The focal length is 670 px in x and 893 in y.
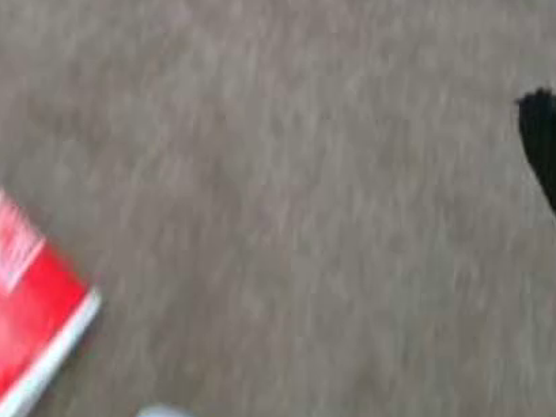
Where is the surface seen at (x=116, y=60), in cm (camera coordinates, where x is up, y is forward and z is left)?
(6.4, 37.2, 9.4)

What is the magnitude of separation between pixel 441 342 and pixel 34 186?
20.9 cm

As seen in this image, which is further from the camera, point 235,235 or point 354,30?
point 354,30

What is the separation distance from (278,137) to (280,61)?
43 millimetres

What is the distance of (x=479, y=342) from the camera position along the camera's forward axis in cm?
33.9

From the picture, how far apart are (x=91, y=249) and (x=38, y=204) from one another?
34 millimetres

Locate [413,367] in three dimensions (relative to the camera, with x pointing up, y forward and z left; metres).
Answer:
(-0.055, 0.328, -0.062)

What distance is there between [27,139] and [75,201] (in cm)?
4.0

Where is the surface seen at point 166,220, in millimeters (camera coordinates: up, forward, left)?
(-5, 336, 58)

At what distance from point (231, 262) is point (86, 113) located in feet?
0.338

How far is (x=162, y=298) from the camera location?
31.8 cm

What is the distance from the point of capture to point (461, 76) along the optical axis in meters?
0.412

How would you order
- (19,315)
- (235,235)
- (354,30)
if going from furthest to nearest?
(354,30) > (235,235) > (19,315)

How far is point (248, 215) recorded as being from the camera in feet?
1.134

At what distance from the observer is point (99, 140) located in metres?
0.348

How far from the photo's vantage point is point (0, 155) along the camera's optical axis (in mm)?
333

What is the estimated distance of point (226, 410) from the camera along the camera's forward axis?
0.992 feet

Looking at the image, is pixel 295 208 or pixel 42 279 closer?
pixel 42 279

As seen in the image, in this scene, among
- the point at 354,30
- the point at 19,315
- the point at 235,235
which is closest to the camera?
the point at 19,315

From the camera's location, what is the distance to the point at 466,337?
1.114 feet

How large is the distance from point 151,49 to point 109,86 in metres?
0.032

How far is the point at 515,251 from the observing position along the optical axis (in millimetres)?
366

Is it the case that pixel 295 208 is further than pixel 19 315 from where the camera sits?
Yes
